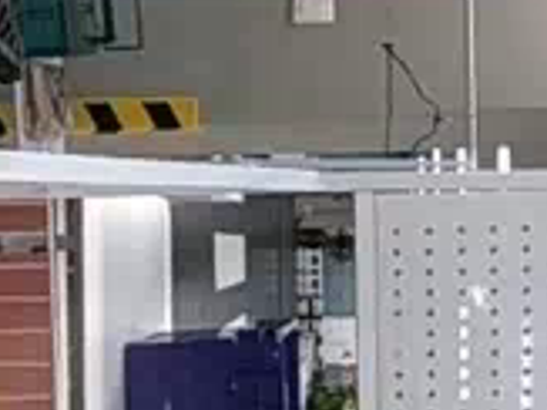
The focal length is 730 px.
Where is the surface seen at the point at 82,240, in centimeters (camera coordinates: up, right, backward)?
(-6.5, -34.4, -132.9)

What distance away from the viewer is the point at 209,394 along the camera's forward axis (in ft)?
4.636

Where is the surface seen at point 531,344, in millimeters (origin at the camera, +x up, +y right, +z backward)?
(-111, 206, -564)

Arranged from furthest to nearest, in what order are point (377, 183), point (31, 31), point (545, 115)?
point (545, 115)
point (31, 31)
point (377, 183)

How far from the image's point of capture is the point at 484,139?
2616mm

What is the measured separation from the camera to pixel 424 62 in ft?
7.317

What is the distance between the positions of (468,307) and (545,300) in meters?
0.062

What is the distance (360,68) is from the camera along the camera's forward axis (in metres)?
2.254

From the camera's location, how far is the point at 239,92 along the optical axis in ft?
7.556

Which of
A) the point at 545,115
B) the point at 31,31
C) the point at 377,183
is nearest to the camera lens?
the point at 377,183

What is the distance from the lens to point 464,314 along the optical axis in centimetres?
56.6

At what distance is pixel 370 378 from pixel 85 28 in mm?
1581

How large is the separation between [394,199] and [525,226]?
0.105m

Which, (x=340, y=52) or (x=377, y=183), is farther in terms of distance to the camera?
(x=340, y=52)

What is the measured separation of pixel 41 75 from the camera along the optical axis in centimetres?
186.0

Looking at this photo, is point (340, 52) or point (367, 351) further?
point (340, 52)

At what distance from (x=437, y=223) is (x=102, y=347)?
95.5 centimetres

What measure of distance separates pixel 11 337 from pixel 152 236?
0.454m

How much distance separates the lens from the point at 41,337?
1.788m

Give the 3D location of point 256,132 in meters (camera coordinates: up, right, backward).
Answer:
(0.230, -0.051, -2.382)

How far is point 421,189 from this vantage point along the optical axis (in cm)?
56.7

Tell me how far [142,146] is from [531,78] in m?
1.266
